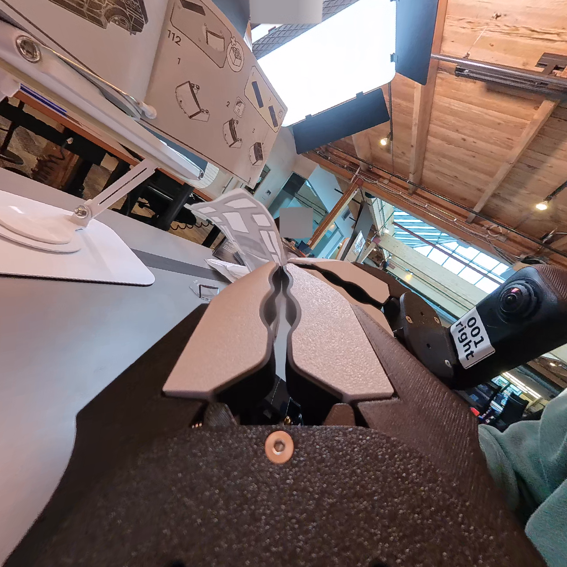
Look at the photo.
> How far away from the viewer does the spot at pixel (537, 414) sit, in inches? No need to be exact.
The depth of the spot at pixel (537, 414) is 94 inches.
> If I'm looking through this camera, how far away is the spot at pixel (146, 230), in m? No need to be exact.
In camera coordinates, the spot at pixel (146, 230) has a depth of 0.49 meters.
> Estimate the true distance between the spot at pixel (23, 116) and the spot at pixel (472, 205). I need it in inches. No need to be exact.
The spot at pixel (23, 116) and the spot at pixel (472, 205) sit about 235 inches from each other.
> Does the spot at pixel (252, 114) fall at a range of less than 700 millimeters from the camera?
yes
